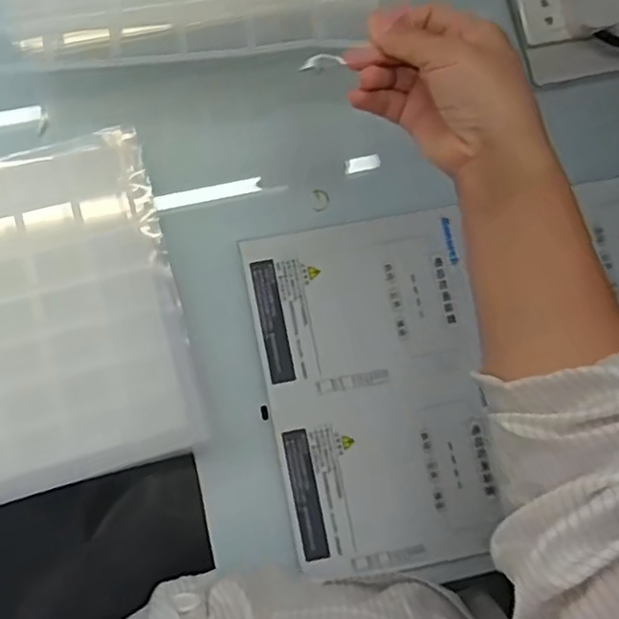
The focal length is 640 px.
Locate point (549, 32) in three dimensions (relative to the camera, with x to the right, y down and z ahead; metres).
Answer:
(0.209, -0.255, 0.614)

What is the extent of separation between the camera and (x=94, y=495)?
618 millimetres

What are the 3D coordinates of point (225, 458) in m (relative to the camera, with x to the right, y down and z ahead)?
(-0.073, 0.115, 0.532)

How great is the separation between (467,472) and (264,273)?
0.716ft

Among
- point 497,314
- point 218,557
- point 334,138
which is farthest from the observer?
point 334,138

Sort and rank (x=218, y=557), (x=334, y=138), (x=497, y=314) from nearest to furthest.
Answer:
(x=497, y=314) → (x=218, y=557) → (x=334, y=138)

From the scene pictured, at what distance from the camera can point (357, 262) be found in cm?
55.0

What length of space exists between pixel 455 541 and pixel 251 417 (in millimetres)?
181

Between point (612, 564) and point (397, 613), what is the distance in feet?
0.379

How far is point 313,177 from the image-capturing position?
0.711m

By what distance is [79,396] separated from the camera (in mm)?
447

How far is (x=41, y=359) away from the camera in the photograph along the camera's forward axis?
438mm

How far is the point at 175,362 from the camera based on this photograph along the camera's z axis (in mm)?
473

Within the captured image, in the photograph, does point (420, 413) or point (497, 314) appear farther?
point (420, 413)

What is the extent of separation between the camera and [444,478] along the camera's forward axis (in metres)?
0.568

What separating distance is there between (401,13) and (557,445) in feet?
0.863

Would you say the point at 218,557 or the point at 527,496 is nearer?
the point at 527,496

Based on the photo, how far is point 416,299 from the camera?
0.562 metres

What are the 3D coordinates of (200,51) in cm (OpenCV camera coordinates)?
(-6.9, -16.2, 38.0)

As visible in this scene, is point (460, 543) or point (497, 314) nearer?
point (497, 314)

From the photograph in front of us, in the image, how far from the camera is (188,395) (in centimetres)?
47.7

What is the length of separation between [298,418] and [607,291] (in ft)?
0.804

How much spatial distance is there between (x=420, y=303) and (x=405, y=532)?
0.583ft
